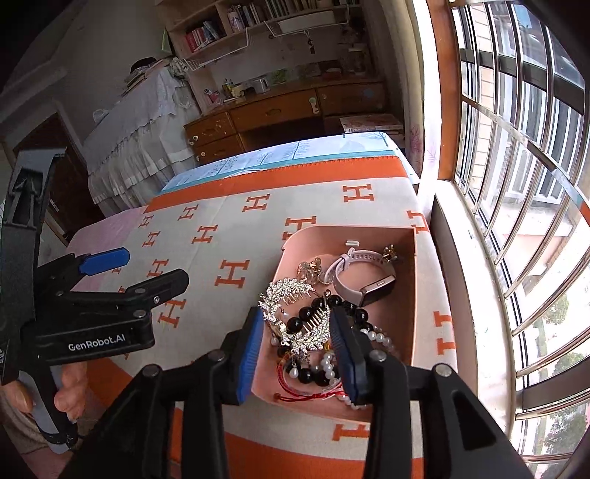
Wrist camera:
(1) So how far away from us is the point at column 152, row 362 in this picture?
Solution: 23.1 cm.
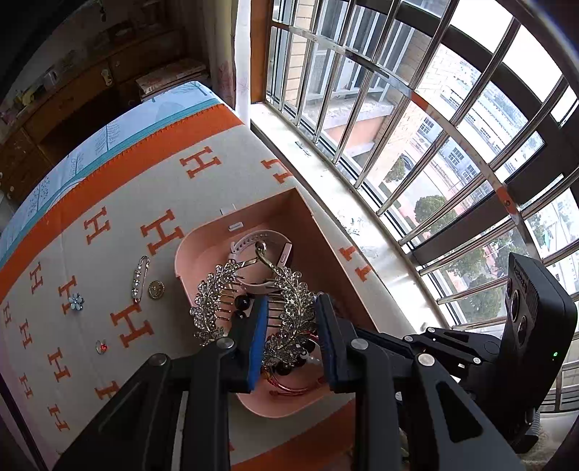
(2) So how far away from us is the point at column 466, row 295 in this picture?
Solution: 47.0 cm.
